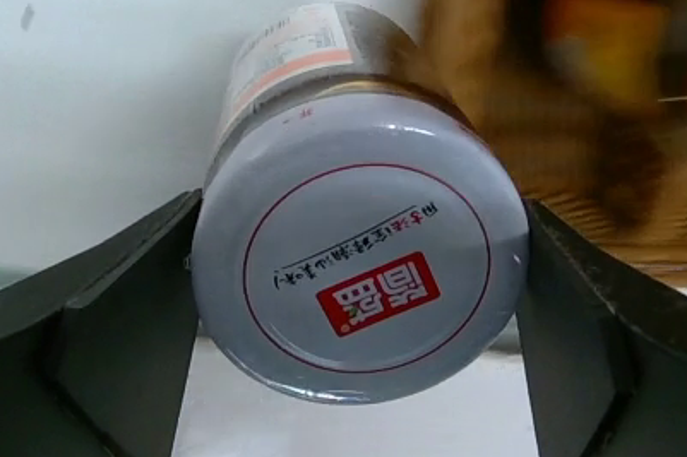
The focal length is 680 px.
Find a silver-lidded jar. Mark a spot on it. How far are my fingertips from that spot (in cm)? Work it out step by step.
Where the fingertips would meet: at (360, 212), depth ≈ 14.9 cm
Silver-lidded jar: at (360, 242), depth ≈ 11.6 cm
Ahead = object depth - fingertip depth = 11.6 - 14.9 = -3.3 cm
Right of the fingertips ≈ 0.1 cm
Down from the fingertips ≈ 0.1 cm
Distance = √(ahead² + right² + down²) = √((-3.3)² + 0.1² + 0.1²) = 3.3 cm
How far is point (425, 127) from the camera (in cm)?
11.2
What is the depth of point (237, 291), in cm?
11.6
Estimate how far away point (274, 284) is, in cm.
11.6
